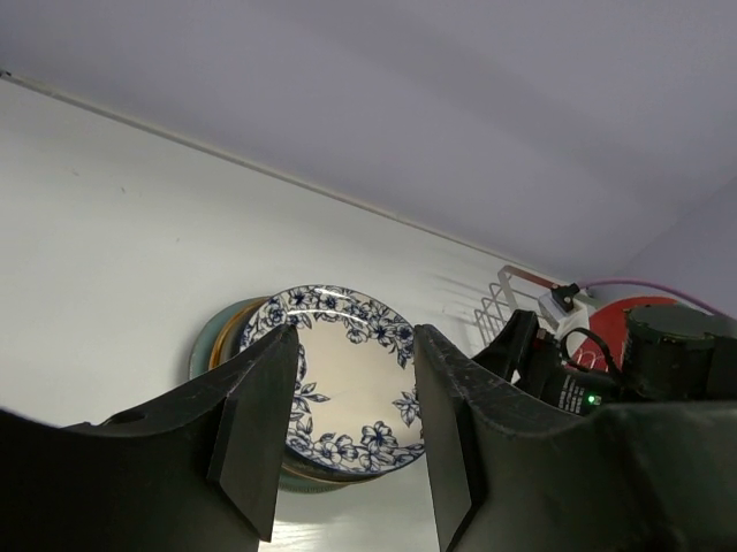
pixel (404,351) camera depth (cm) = 50
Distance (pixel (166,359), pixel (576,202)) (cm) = 78
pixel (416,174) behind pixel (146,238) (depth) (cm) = 29
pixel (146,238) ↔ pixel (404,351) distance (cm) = 31
